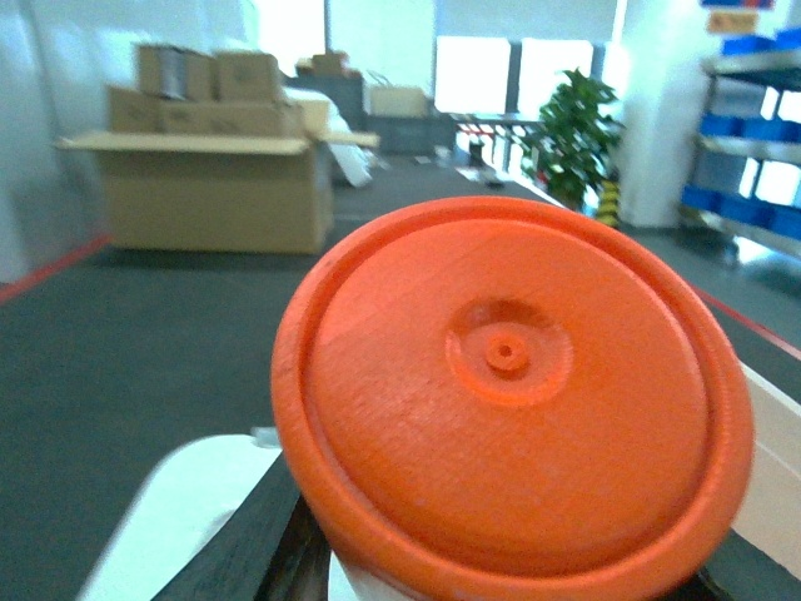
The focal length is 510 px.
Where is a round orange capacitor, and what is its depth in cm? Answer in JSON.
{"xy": [513, 407], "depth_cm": 6.2}
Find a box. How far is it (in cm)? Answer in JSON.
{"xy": [252, 75], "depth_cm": 103.1}
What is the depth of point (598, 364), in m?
0.063
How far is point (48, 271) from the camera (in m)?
1.003
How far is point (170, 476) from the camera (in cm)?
46.9
